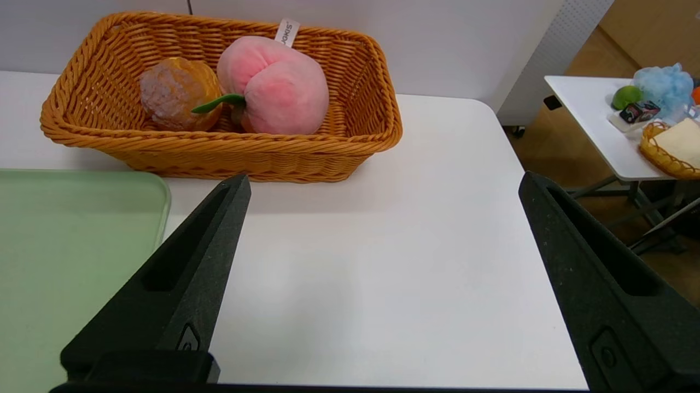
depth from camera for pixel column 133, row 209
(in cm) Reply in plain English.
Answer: The distance between the camera and pixel column 133, row 209 comes out to 33.4 cm.
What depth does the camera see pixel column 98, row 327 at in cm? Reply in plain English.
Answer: Along the camera's viewing axis, pixel column 98, row 327 is 7.0 cm out.
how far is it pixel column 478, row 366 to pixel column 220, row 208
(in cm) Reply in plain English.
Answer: The segment joining pixel column 478, row 366 and pixel column 220, row 208 has a length of 26.8 cm.
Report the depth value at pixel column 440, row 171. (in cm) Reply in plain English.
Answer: In this image, the depth of pixel column 440, row 171 is roughly 43.5 cm.
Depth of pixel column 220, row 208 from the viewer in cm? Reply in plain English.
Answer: Relative to the camera, pixel column 220, row 208 sits at a depth of 10.7 cm.
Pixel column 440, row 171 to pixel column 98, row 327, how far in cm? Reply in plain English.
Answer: The distance separating pixel column 440, row 171 and pixel column 98, row 327 is roughly 40.2 cm.
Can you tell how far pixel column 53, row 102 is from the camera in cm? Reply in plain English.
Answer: From the viewpoint of this photo, pixel column 53, row 102 is 28.5 cm away.
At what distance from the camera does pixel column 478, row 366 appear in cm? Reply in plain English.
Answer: The camera sees pixel column 478, row 366 at a depth of 29.1 cm.
